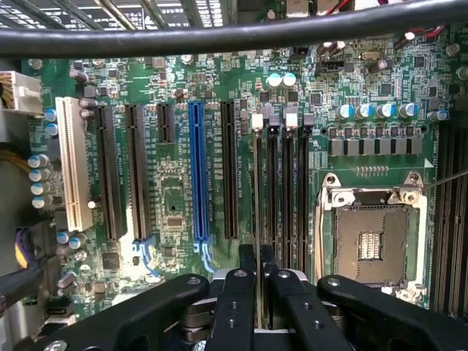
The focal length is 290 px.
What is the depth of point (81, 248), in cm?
20.4
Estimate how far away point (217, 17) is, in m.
0.159
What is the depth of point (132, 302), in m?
0.091
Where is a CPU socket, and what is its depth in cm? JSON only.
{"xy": [372, 240], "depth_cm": 19.9}
